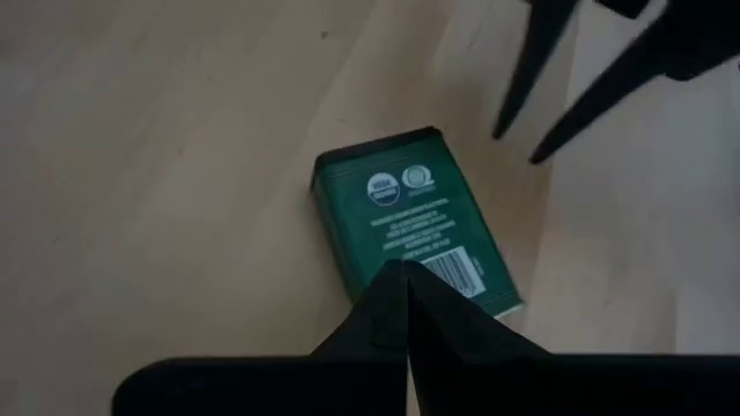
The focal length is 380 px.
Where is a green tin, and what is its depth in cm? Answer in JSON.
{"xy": [399, 213], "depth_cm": 14.4}
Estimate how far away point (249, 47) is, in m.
0.185
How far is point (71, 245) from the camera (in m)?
0.139
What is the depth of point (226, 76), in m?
0.177
